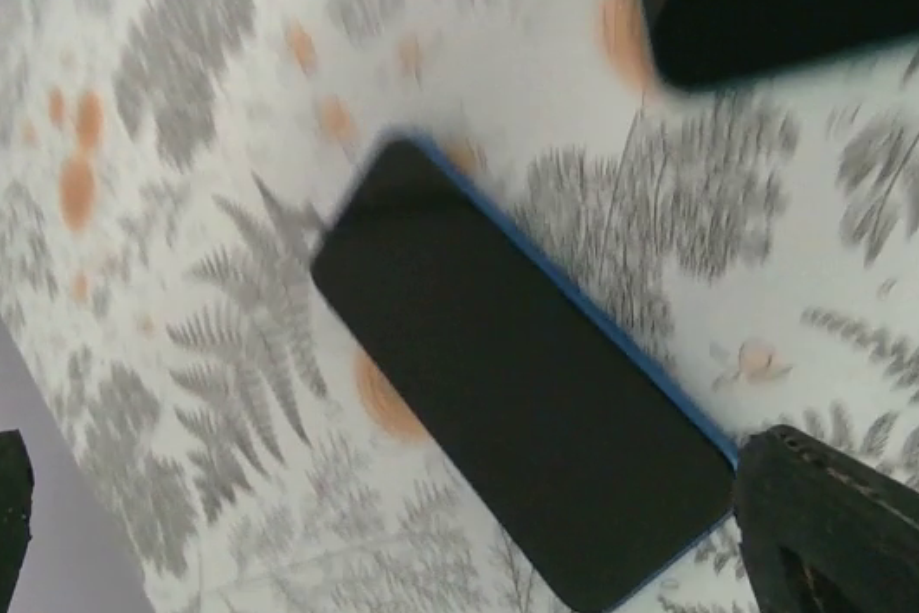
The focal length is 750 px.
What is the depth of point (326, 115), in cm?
28.4
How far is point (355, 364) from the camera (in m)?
0.275
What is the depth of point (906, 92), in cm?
16.4
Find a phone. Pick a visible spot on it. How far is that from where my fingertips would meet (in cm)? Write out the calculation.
Where the fingertips would meet: at (381, 471), depth ≈ 9.5 cm
Phone: at (594, 461), depth ≈ 20.8 cm
Ahead = object depth - fingertip depth = 20.8 - 9.5 = 11.3 cm
Right of the fingertips ≈ 6.2 cm
Down from the fingertips ≈ 3.8 cm
Total distance = √(ahead² + right² + down²) = √(11.3² + 6.2² + 3.8²) = 13.4 cm
